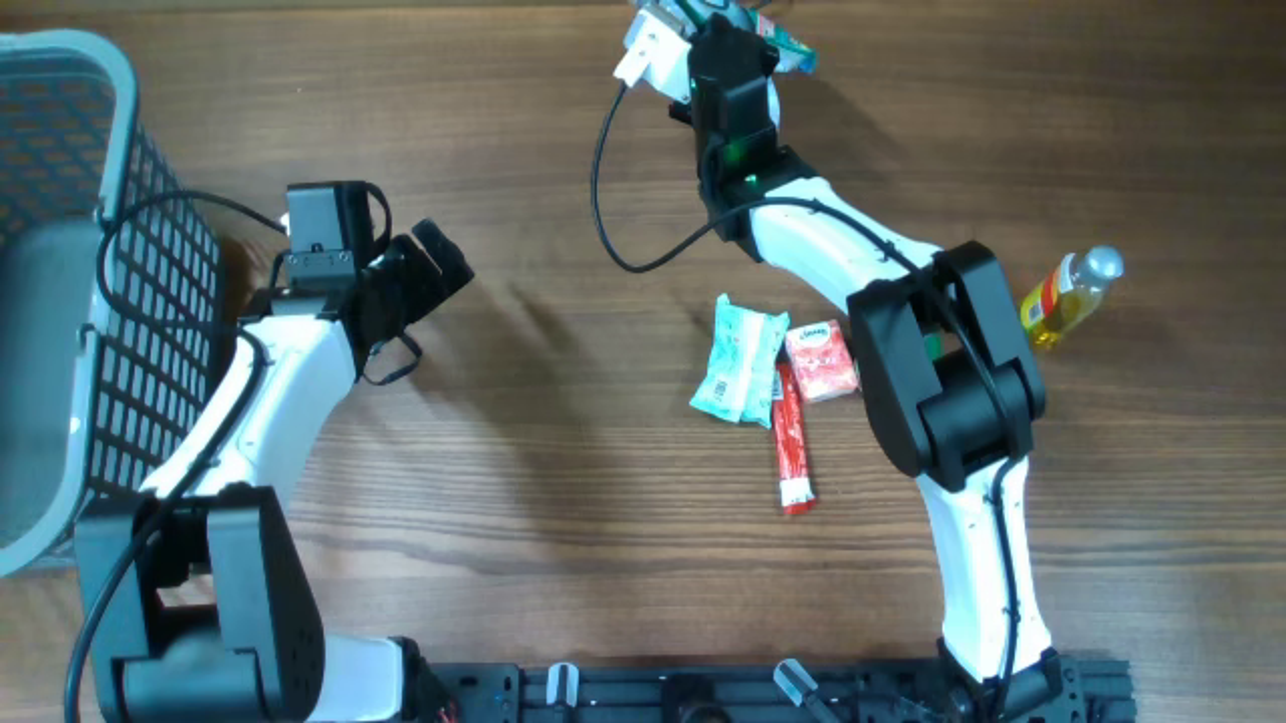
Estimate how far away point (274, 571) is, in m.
0.438
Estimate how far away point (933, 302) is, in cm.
58.4
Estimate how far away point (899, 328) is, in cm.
54.6
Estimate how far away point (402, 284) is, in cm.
77.6
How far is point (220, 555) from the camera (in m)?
0.431
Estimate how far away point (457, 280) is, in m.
0.809
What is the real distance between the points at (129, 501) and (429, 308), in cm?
37.4
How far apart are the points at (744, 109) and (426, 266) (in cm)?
29.7
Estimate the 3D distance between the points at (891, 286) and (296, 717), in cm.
40.3
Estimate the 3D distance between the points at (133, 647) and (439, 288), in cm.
41.3
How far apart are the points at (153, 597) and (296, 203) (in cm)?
29.8
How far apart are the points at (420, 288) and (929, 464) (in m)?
0.451
